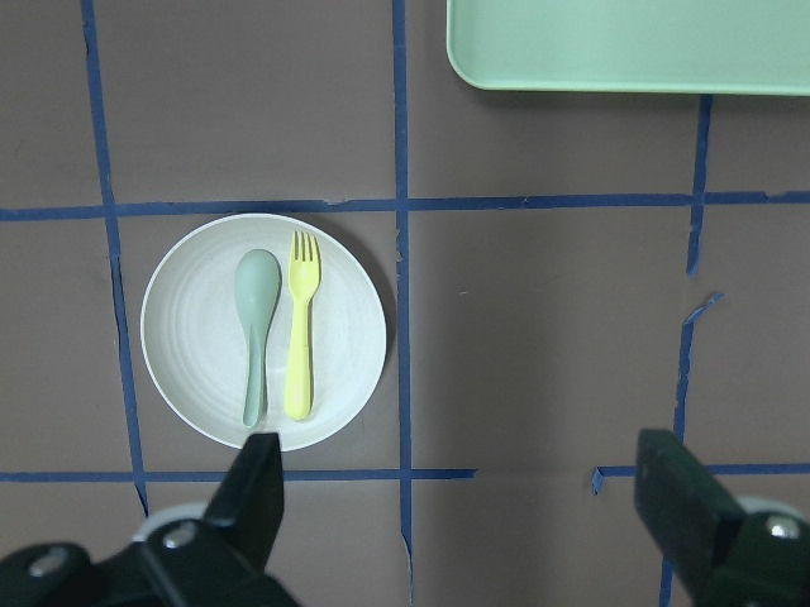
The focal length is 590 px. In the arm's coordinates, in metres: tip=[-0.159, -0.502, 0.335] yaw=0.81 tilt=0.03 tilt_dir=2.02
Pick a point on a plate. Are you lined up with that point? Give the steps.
Plate: pixel (193, 340)
Going straight down, the gripper lands at: (433, 277)
Error right in the picture ≈ -0.204 m
Error up in the picture ≈ -0.051 m
Picture right, in the arm's axes = (cos(yaw), sin(yaw)) = (cos(0.81), sin(0.81)) = (0.689, 0.724)
Picture up, in the arm's axes = (-sin(yaw), cos(yaw)) = (-0.724, 0.689)
Move = error right * picture right + error up * picture up = -0.204 * (0.689, 0.724) + (-0.051) * (-0.724, 0.689) = (-0.104, -0.183) m
Target = tip + move = (-0.159, -0.502) + (-0.104, -0.183) = (-0.263, -0.685) m
Distance to move = sqrt((-0.104)^2 + (-0.183)^2) = 0.210 m
Lined up (within 0.02 m)? 0.210 >= 0.02, so no
